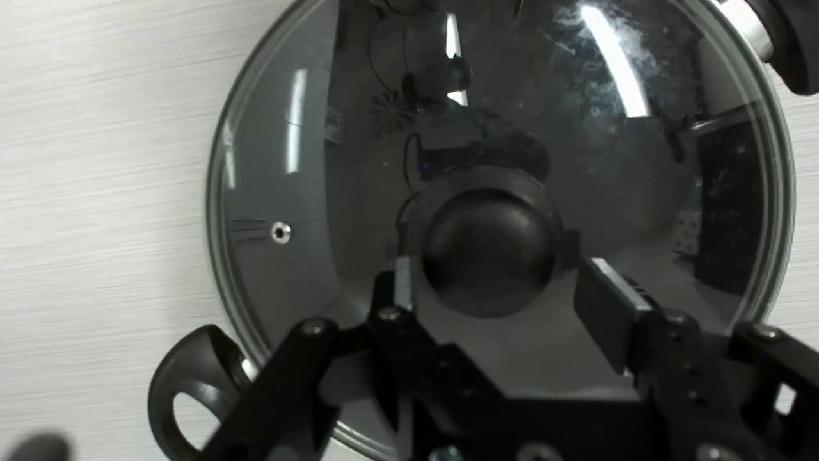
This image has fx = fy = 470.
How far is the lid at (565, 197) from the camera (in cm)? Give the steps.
Actual size ≈ 26.2 cm
Edges: (208, 197), (792, 197)
Size in pixels = 792 − 208 = 584 px
Distance = focal length × actual size / size in pixels = 470 × 26.2 / 584 = 21.1 cm
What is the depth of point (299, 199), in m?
0.219
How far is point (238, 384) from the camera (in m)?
0.227
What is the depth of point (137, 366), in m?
0.365
